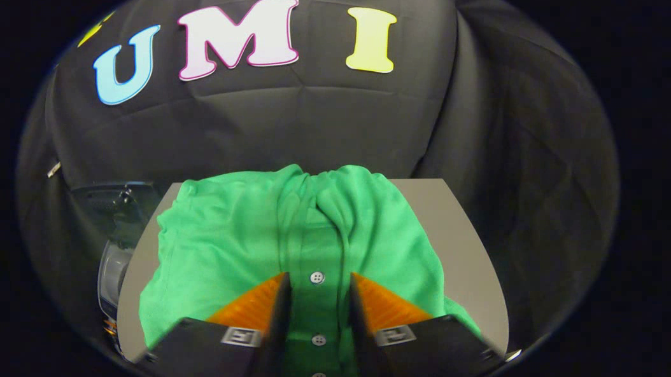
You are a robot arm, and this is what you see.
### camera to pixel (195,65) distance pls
0.392 m

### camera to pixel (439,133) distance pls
0.682 m

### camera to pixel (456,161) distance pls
0.666 m

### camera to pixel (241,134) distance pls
0.599 m

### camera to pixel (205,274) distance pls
0.116 m

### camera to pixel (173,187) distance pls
0.229 m

